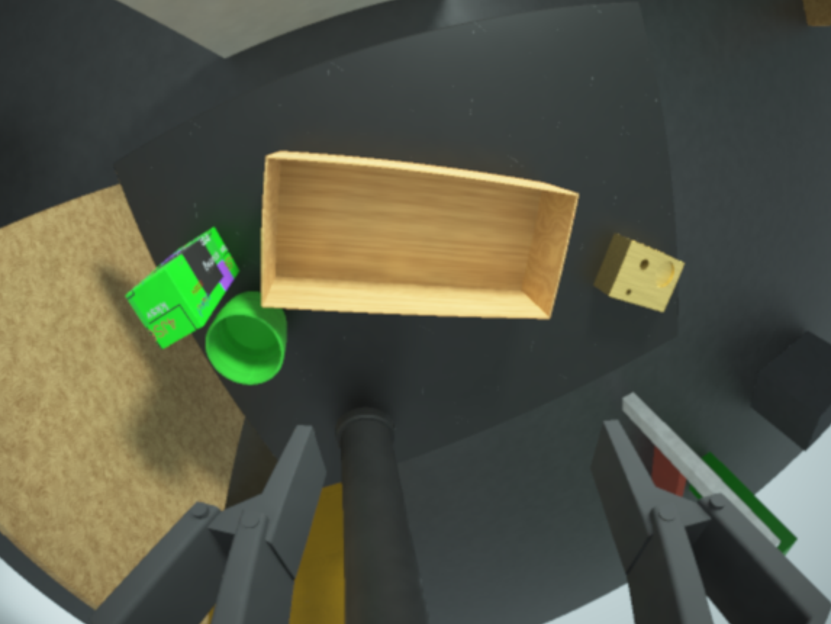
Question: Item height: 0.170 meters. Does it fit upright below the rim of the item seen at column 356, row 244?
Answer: no

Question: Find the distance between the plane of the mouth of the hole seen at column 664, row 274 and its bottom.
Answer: about 0.006 meters

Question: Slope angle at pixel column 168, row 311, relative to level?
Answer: about 0 degrees

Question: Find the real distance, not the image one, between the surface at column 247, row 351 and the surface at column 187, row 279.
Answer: about 0.182 meters

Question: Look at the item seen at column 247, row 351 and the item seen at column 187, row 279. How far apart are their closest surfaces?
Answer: about 0.021 meters

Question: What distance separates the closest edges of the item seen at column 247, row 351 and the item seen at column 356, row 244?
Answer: about 0.021 meters

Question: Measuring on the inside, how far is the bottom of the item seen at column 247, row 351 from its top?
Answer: about 0.069 meters

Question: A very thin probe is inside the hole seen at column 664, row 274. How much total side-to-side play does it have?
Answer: about 0.042 meters

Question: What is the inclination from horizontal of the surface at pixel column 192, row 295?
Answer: about 89 degrees

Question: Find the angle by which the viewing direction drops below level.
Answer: about 63 degrees

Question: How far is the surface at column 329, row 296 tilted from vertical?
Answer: about 0 degrees

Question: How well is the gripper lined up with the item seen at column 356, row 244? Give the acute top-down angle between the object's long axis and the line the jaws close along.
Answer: about 10 degrees

